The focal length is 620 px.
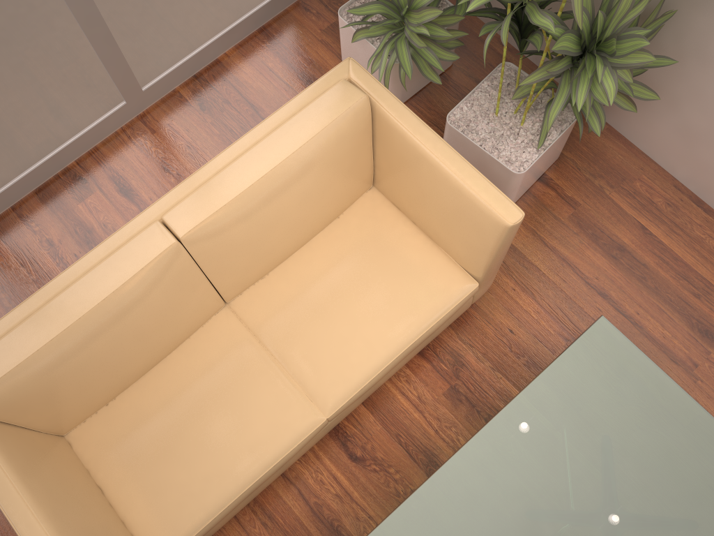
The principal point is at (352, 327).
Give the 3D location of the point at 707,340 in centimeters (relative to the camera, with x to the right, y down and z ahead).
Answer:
(151, 5, 262)

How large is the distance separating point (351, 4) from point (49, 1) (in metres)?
1.30

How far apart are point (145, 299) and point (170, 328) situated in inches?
8.0

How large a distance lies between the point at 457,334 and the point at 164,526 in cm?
140

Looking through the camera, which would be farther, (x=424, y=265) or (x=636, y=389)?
(x=424, y=265)

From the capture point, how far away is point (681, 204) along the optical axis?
2819 millimetres

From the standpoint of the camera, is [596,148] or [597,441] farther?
[596,148]

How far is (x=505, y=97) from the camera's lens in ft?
8.84

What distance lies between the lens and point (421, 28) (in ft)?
7.61

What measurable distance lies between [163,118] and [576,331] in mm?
2226

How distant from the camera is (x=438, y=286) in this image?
90.5 inches

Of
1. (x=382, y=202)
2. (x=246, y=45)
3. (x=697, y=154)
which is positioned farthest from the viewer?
(x=246, y=45)

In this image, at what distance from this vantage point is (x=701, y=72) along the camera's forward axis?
7.84ft

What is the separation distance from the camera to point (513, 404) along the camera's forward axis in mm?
2013

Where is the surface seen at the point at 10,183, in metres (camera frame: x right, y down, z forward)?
(-1.58, -0.67, 2.85)

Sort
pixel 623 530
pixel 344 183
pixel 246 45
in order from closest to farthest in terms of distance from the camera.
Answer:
1. pixel 623 530
2. pixel 344 183
3. pixel 246 45

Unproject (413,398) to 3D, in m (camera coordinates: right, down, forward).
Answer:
(0.26, 0.30, 2.60)

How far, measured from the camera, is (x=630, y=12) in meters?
1.76

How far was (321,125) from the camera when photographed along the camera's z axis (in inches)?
80.4

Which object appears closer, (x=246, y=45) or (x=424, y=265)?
(x=424, y=265)

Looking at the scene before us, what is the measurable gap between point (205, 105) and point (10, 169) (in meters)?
0.95

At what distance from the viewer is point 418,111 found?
3029 millimetres

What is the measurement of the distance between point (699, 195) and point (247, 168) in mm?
2093
